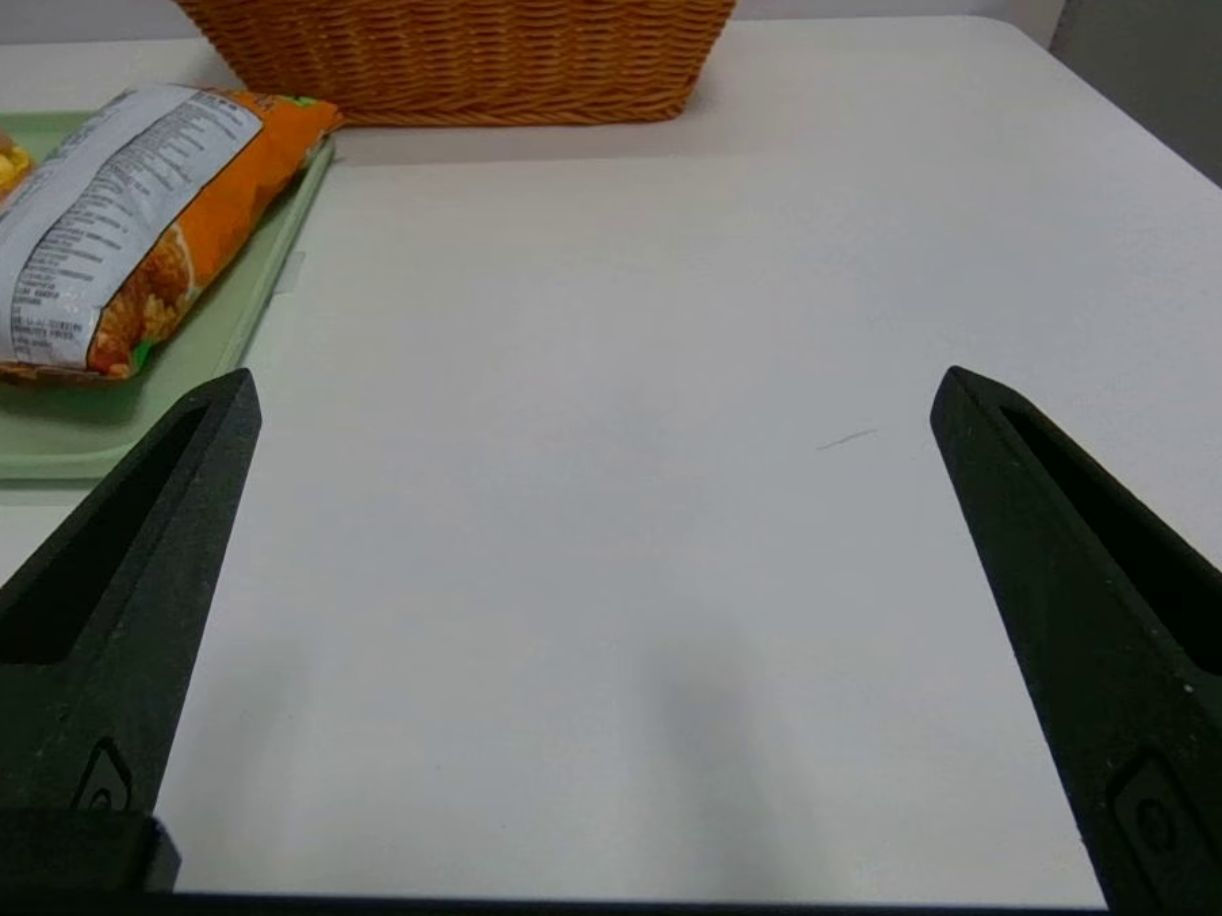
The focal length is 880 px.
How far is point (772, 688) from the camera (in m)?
0.21
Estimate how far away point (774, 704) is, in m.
0.20
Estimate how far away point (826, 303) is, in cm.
32.3
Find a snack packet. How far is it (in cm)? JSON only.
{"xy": [80, 271], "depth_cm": 27.5}
